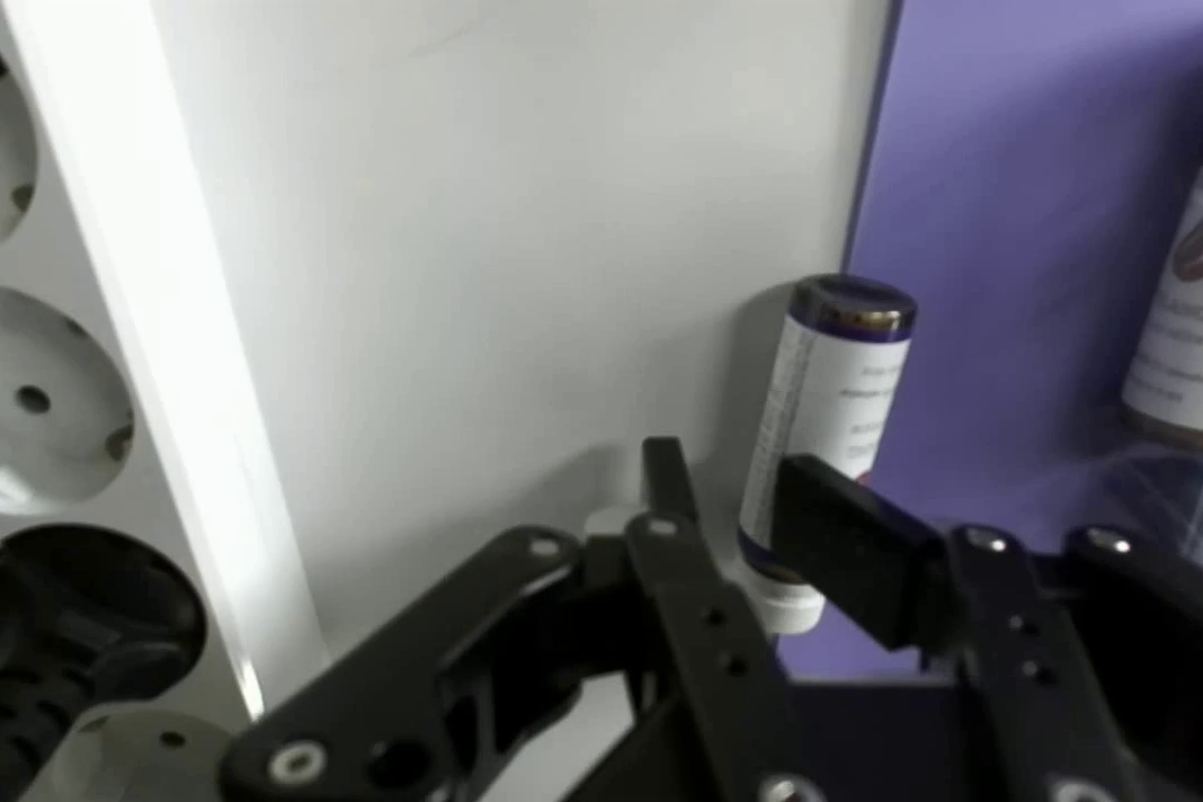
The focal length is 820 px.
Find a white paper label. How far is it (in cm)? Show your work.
Pixel: (821, 417)
Endpoints: (762, 426), (875, 452)
Span in pixels = √((875 - 762)² + (452 - 426)²) = 116 px
Actual span ≈ 2.3 cm
Depth = focal length · actual span / span in pixels = 820 · 2.3 / 116 = 16.3 cm
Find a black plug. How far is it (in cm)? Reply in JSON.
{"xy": [87, 595], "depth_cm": 13.9}
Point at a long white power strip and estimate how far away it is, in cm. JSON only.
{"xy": [131, 256], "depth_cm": 12.9}
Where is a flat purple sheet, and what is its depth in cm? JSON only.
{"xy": [972, 491], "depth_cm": 19.6}
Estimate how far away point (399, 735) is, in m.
0.085
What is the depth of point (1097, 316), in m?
0.179
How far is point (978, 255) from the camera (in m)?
0.171
